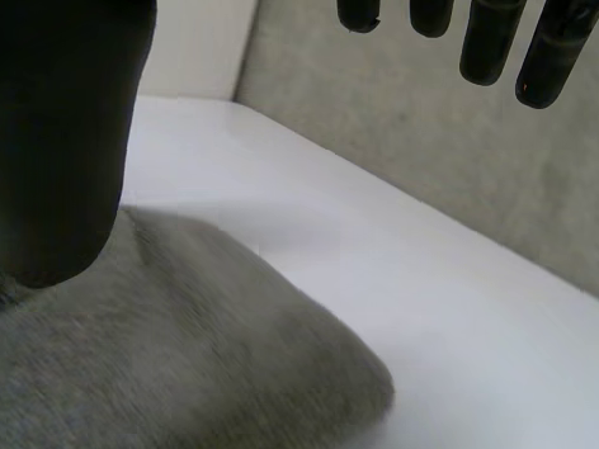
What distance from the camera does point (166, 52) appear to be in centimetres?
82.6

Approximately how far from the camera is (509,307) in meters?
0.50

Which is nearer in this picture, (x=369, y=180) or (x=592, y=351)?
(x=592, y=351)

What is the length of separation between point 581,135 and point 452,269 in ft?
0.76

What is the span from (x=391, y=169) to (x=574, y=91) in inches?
10.90

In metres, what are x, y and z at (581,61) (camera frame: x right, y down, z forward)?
(0.335, -0.194, 0.562)

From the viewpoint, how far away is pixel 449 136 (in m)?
0.69

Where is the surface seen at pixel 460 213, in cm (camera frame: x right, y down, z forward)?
(22.7, -1.5, 69.3)

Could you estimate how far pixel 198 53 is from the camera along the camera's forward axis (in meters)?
0.87

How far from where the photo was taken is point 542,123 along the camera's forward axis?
1.976ft

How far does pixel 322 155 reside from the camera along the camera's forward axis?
2.648ft

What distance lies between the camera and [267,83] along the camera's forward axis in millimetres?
919

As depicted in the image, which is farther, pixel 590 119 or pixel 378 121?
pixel 378 121

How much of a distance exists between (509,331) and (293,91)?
1.887 feet

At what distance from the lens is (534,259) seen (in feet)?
2.06

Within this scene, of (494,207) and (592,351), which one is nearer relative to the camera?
(592,351)

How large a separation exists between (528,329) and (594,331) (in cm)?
9.4
